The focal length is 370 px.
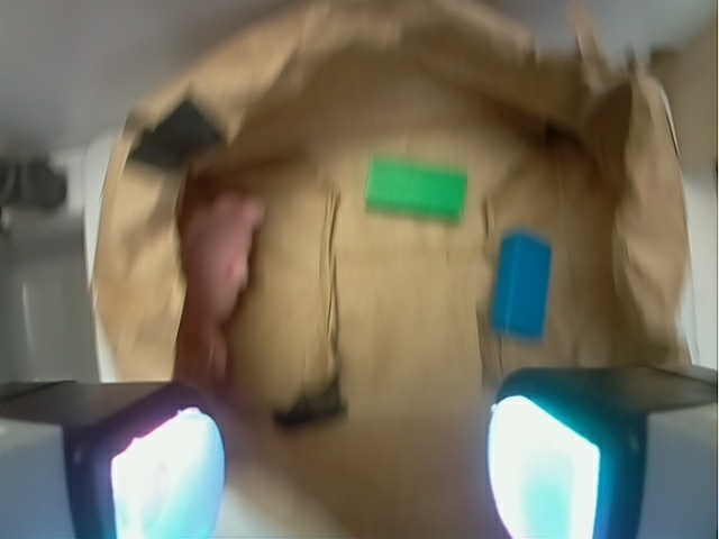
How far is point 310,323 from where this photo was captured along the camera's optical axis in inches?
9.67

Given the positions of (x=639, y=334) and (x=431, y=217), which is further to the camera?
(x=431, y=217)

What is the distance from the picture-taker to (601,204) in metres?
0.230

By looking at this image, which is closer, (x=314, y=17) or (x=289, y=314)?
(x=314, y=17)

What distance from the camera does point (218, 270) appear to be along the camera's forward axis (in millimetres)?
213

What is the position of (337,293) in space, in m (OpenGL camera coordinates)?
(-0.003, -0.012, -0.247)

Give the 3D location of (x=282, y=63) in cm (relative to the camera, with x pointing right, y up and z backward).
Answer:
(-2.5, 8.8, -15.1)

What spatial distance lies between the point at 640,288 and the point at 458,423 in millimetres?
140

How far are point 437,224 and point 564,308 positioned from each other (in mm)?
98

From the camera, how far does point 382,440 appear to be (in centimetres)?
24.0

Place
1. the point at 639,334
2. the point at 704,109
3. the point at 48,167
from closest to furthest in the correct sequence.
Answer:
the point at 639,334 → the point at 704,109 → the point at 48,167

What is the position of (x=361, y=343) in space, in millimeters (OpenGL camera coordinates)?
(13, -45, -245)

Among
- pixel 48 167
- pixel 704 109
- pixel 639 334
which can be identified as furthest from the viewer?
pixel 48 167

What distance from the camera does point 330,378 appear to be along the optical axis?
243mm

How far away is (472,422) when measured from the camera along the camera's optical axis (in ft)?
0.775

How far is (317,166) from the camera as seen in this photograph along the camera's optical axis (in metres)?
0.248

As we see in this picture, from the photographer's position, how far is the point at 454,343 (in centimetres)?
24.1

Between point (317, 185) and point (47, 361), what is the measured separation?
0.256 metres

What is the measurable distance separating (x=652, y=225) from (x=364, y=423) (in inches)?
7.49

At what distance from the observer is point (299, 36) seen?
0.150 metres

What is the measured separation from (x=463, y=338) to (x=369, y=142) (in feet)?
0.474

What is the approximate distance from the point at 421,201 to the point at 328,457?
177mm
